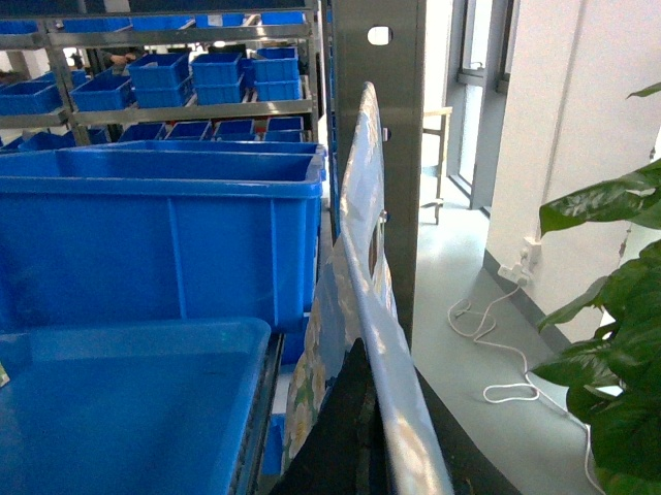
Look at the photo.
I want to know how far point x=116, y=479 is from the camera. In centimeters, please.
29.2 centimeters.

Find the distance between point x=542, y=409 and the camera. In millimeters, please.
I'd estimate 1418 millimeters.

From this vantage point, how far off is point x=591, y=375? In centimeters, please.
That's 100.2 centimeters.

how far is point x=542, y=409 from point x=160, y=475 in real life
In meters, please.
Straight line: 1.443 meters.

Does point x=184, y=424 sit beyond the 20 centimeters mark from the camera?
yes

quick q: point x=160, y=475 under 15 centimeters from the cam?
no

